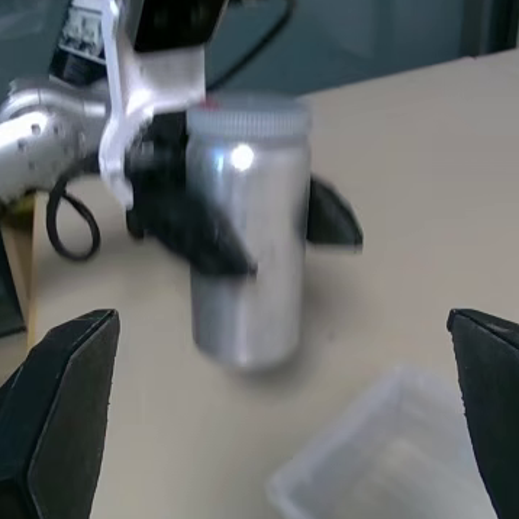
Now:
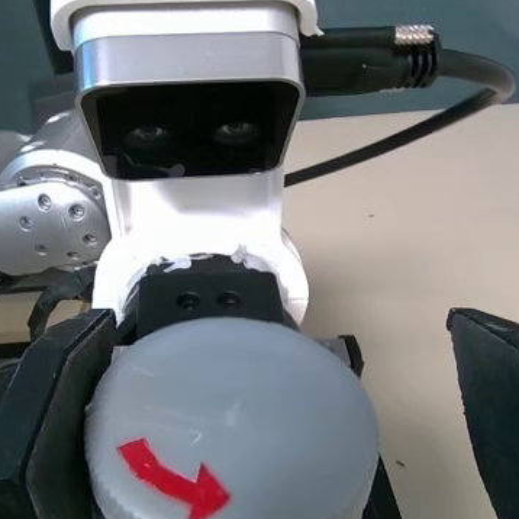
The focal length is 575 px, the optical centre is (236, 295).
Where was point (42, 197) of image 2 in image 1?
[33, 126]
